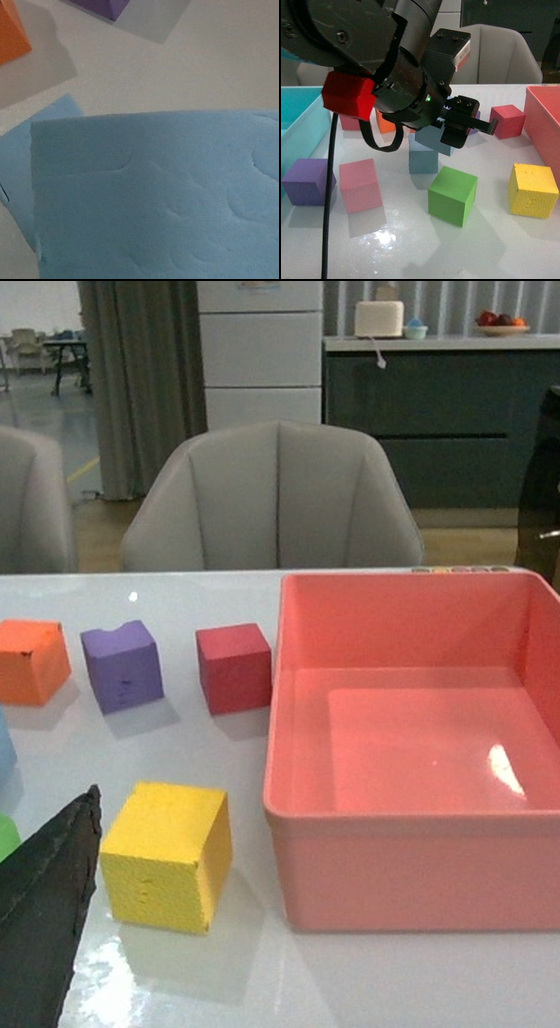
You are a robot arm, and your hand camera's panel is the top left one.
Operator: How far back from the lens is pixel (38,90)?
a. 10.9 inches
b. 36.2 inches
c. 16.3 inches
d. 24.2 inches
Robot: a. 10.9 inches
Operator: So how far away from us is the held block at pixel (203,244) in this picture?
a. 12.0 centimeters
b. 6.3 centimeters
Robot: b. 6.3 centimeters
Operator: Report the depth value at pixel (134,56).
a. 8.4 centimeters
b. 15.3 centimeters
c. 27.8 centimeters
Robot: c. 27.8 centimeters
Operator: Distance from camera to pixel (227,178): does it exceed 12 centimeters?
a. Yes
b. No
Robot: b. No
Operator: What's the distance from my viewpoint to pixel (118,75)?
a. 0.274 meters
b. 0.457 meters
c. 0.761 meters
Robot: a. 0.274 meters
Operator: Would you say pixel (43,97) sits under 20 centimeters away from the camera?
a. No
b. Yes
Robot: a. No
